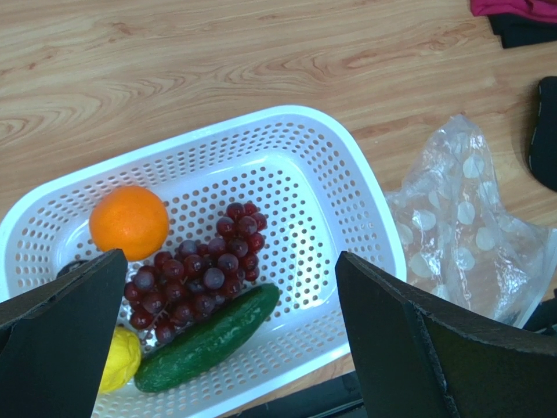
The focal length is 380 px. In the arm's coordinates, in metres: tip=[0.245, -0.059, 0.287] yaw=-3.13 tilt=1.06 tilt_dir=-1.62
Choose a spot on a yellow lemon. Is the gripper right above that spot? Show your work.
Yellow lemon: pixel (119, 357)
Going straight down, the gripper lands at: (206, 273)
Gap right in the picture ≈ -0.078 m
Gap up in the picture ≈ -0.077 m
Picture right, in the arm's axes = (cos(yaw), sin(yaw)) = (cos(-3.13), sin(-3.13)) = (-1.000, -0.012)
Picture up, in the arm's axes = (-sin(yaw), cos(yaw)) = (0.012, -1.000)
Move = gap right × picture right + gap up × picture up = -0.078 × (-1.000, -0.012) + (-0.077) × (0.012, -1.000) = (0.077, 0.078) m
Goal = tip + move = (0.245, -0.059) + (0.077, 0.078) = (0.322, 0.019) m
Distance to move = √(0.077² + 0.078²) = 0.110 m
Lined up (within 0.02 m)? 0.110 ≥ 0.02, so no
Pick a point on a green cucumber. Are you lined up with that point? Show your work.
Green cucumber: pixel (209, 339)
Going straight down, the gripper lands at: (206, 273)
Gap right in the picture ≈ 0.005 m
Gap up in the picture ≈ -0.064 m
Picture right, in the arm's axes = (cos(yaw), sin(yaw)) = (cos(-3.13), sin(-3.13)) = (-1.000, -0.012)
Picture up, in the arm's axes = (-sin(yaw), cos(yaw)) = (0.012, -1.000)
Move = gap right × picture right + gap up × picture up = 0.005 × (-1.000, -0.012) + (-0.064) × (0.012, -1.000) = (-0.006, 0.064) m
Goal = tip + move = (0.245, -0.059) + (-0.006, 0.064) = (0.239, 0.005) m
Distance to move = √((-0.006)² + 0.064²) = 0.064 m
Lined up (within 0.02 m)? 0.064 ≥ 0.02, so no
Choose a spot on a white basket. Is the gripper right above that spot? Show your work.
White basket: pixel (371, 235)
Going straight down, the gripper lands at: (206, 273)
Gap right in the picture ≈ 0.167 m
Gap up in the picture ≈ 0.041 m
Picture right, in the arm's axes = (cos(yaw), sin(yaw)) = (cos(-3.13), sin(-3.13)) = (-1.000, -0.012)
Picture up, in the arm's axes = (-sin(yaw), cos(yaw)) = (0.012, -1.000)
Move = gap right × picture right + gap up × picture up = 0.167 × (-1.000, -0.012) + 0.041 × (0.012, -1.000) = (-0.167, -0.043) m
Goal = tip + move = (0.245, -0.059) + (-0.167, -0.043) = (0.078, -0.102) m
Distance to move = √((-0.167)² + (-0.043)²) = 0.172 m
Lined up (within 0.02 m)? 0.172 ≥ 0.02, so no
